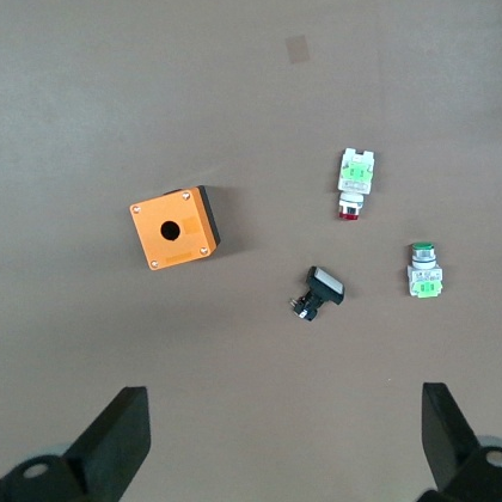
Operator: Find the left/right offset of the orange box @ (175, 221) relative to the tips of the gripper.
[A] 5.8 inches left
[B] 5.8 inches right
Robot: A
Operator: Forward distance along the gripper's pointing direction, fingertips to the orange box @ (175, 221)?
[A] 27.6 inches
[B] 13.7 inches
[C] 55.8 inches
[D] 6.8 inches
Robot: B
